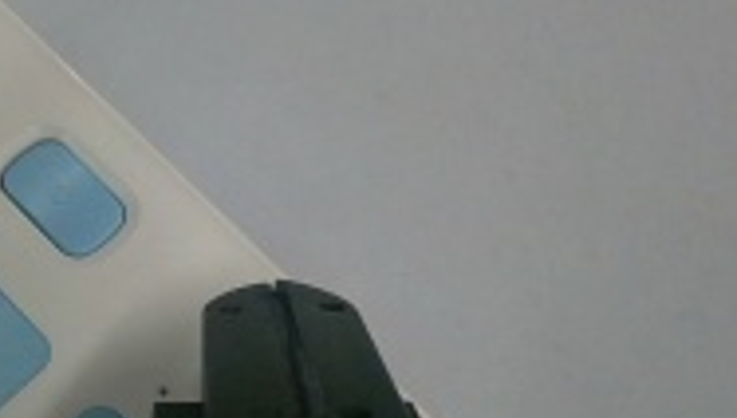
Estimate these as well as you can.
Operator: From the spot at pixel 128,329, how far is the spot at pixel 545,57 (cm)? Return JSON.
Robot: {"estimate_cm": 11.4}
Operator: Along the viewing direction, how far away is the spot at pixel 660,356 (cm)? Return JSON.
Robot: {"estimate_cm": 17.1}
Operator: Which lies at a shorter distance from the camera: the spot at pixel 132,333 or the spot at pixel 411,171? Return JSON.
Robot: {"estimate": "spot at pixel 132,333"}
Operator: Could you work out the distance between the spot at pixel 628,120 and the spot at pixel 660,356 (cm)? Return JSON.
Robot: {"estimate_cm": 5.0}
